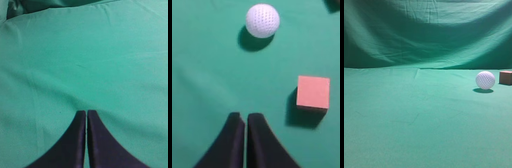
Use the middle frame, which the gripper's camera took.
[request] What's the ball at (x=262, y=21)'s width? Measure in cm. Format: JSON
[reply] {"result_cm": 4.0}
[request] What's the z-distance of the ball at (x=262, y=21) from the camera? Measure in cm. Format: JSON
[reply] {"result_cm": 33.0}
